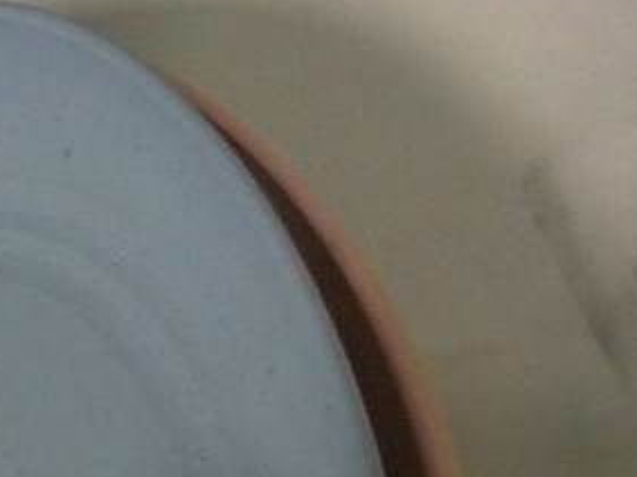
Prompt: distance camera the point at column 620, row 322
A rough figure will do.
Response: around 154 mm

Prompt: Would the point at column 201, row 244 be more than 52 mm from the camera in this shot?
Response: yes

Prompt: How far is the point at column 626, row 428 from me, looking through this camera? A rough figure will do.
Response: around 148 mm

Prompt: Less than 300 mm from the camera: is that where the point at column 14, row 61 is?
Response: yes

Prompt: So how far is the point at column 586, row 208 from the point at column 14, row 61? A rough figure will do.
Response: around 101 mm

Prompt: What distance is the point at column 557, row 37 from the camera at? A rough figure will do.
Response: around 174 mm

